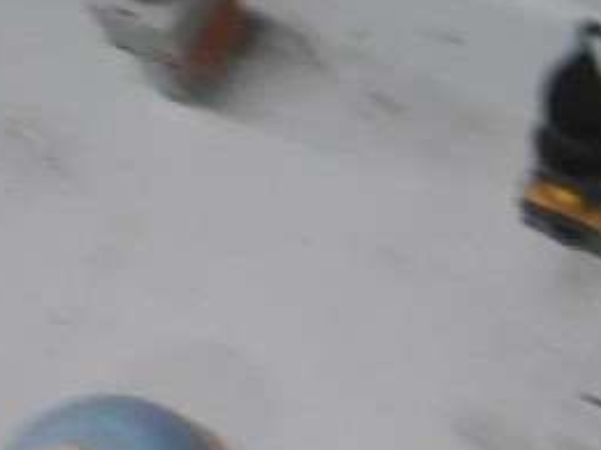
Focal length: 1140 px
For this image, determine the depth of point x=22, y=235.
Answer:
The distance from the camera to point x=22, y=235 is 35.9 centimeters.
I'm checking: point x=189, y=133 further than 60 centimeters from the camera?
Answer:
nope
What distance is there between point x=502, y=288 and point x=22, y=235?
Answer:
In the real scene, point x=502, y=288 and point x=22, y=235 are separated by 14.7 centimeters, point to point.
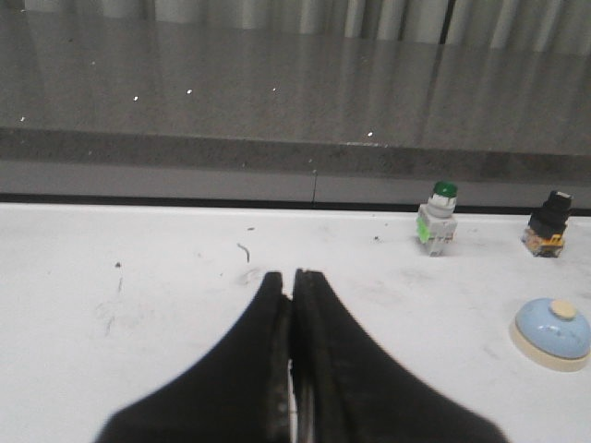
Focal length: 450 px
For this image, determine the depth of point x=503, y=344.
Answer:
The distance from the camera to point x=503, y=344 is 40.1 centimeters.
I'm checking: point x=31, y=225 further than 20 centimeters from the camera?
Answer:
yep
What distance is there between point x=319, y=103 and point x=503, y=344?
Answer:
In the real scene, point x=319, y=103 and point x=503, y=344 are separated by 38.2 centimeters, point to point.
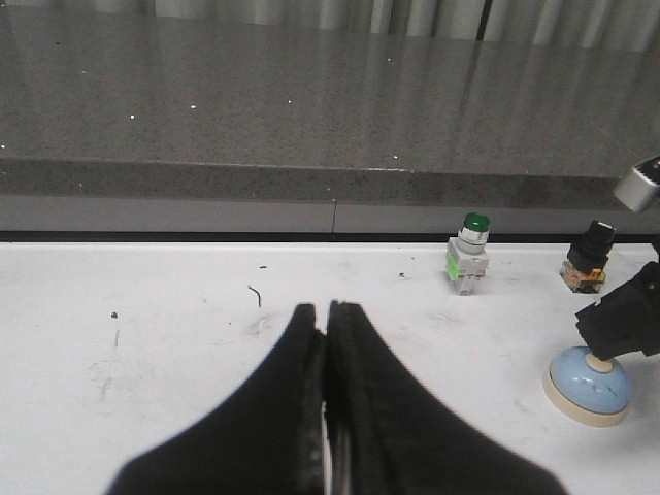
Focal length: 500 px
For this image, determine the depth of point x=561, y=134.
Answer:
The distance from the camera to point x=561, y=134 is 65.9 centimeters.
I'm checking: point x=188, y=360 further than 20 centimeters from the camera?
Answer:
yep
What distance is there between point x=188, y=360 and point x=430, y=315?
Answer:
In the real scene, point x=188, y=360 and point x=430, y=315 are separated by 22.5 centimeters, point to point.
